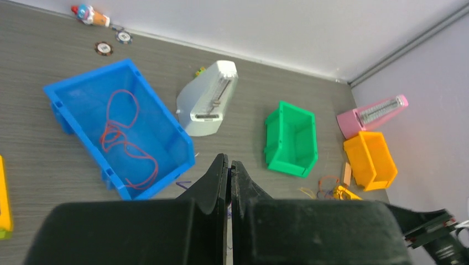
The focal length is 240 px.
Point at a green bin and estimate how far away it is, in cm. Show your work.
Position in the image: (290, 150)
Endpoints: (290, 174), (292, 105)
Apparent size = sqrt((292 - 290)^2 + (174 - 105)^2) = 69 px
True size: about 18.7 cm
Depth = focal length * true size / apparent size = 240 * 18.7 / 69 = 65.0 cm
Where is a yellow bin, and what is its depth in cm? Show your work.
Position in the image: (366, 176)
Endpoints: (358, 132), (381, 188)
Apparent size = sqrt((381 - 358)^2 + (188 - 132)^2) = 61 px
True size: about 19.5 cm
Depth = focal length * true size / apparent size = 240 * 19.5 / 61 = 76.7 cm
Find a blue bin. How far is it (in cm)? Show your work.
Position in the image: (78, 95)
Endpoints: (81, 74), (166, 186)
Apparent size = sqrt((166 - 81)^2 + (186 - 74)^2) = 141 px
True size: about 24.4 cm
Depth = focal length * true size / apparent size = 240 * 24.4 / 141 = 41.5 cm
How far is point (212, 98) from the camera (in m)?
0.48
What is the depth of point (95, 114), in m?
0.49
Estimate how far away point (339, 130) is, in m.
0.84
